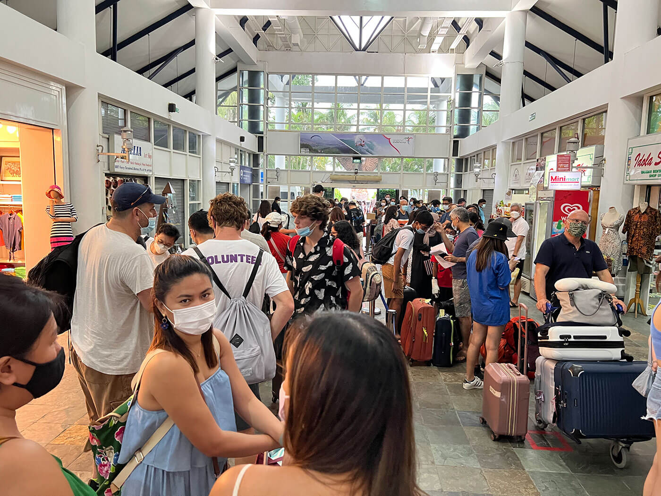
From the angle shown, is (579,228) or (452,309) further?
(452,309)

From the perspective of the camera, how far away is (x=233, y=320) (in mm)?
2488

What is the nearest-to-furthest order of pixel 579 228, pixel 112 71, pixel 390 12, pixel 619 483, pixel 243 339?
pixel 243 339 < pixel 619 483 < pixel 579 228 < pixel 112 71 < pixel 390 12

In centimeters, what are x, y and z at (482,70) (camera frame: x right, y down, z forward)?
(702, -819, 2030)

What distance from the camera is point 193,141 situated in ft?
47.5

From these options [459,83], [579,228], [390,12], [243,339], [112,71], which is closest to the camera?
[243,339]

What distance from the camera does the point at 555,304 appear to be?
12.4ft

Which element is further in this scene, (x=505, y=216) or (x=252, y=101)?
(x=252, y=101)

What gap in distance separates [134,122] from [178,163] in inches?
104

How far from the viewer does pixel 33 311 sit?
100 centimetres

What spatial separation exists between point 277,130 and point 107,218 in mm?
14002

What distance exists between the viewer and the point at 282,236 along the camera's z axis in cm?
496

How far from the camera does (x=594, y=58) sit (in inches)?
515

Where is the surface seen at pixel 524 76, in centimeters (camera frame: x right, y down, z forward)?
(768, -678, 1736)

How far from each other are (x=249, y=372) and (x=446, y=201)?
10.7 metres

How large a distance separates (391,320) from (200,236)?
2751mm

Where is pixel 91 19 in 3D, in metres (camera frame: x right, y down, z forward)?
(-4.24, -4.05, 7.79)

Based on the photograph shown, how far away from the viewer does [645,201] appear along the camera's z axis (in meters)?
7.61

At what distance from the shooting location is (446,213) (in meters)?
9.92

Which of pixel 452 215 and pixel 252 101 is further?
pixel 252 101

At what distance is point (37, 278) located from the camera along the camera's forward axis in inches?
98.1

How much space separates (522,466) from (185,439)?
2.68 metres

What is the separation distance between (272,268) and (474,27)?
1967cm
